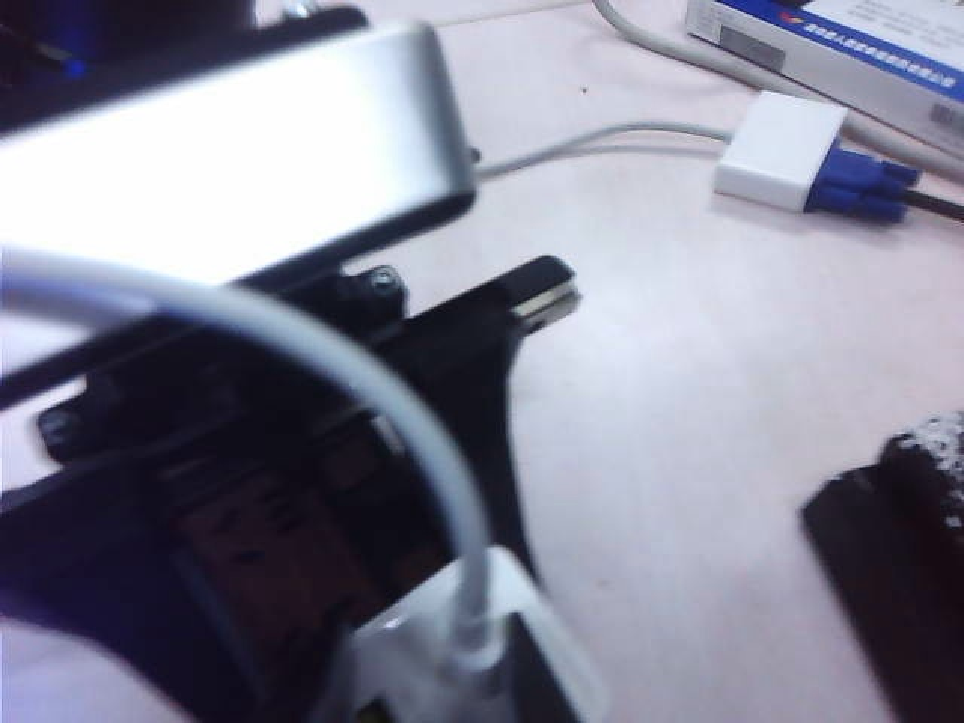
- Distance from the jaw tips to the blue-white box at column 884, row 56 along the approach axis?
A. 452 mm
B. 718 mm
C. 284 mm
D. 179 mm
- C
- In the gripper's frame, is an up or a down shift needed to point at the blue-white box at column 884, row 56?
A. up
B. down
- A
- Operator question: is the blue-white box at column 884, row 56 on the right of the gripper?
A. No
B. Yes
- B
